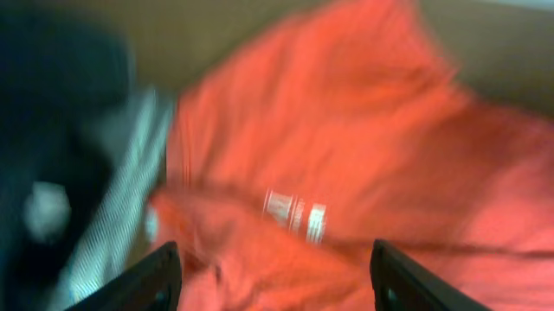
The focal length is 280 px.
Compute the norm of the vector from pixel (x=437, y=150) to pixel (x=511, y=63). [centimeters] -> 20.2 centimeters
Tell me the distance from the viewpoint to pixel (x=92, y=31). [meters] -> 0.217 meters
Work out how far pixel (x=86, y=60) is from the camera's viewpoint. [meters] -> 0.205 meters
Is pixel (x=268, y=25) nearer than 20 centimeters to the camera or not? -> Nope
